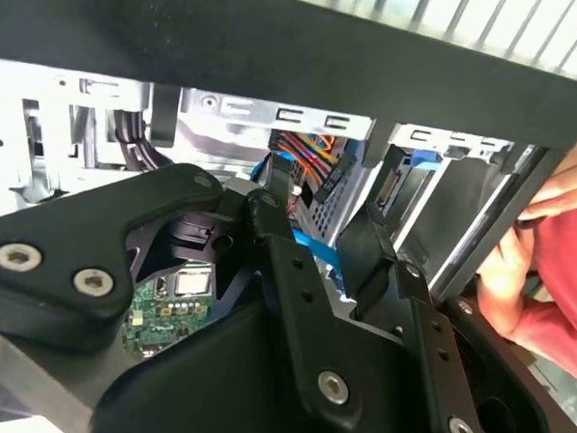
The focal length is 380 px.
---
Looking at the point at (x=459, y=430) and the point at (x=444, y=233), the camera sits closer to the point at (x=459, y=430).
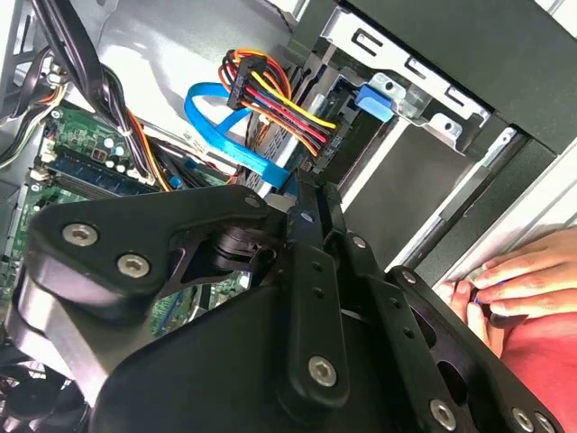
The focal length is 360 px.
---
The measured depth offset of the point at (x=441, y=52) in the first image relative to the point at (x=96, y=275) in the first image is 8.6 cm.
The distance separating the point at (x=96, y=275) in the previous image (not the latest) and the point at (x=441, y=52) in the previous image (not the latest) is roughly 15.1 cm.
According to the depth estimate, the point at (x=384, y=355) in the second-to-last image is 8.8 cm from the camera.
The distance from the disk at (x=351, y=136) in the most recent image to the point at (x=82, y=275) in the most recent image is 13.4 cm.
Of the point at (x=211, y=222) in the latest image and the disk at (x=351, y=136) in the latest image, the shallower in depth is the point at (x=211, y=222) in the latest image.
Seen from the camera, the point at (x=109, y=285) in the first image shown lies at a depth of 6.8 cm.
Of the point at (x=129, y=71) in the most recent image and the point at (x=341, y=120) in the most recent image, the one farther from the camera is the point at (x=129, y=71) in the most recent image.
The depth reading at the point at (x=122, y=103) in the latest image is 22.6 cm.
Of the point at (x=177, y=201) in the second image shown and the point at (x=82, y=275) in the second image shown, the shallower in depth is the point at (x=82, y=275) in the second image shown.
